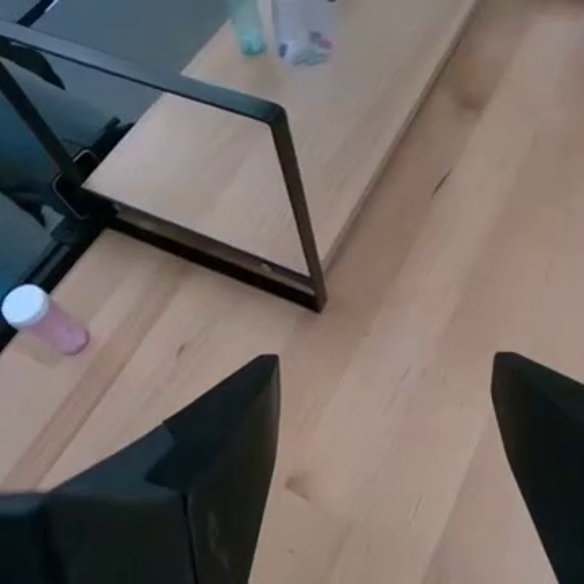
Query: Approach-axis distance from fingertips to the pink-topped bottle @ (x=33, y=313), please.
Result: 7.9 in.
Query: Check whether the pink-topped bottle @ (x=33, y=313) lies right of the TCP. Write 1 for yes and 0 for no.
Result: 0
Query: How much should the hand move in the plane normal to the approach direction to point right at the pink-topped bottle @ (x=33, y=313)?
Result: 8.2 in left, then 2.8 in down.
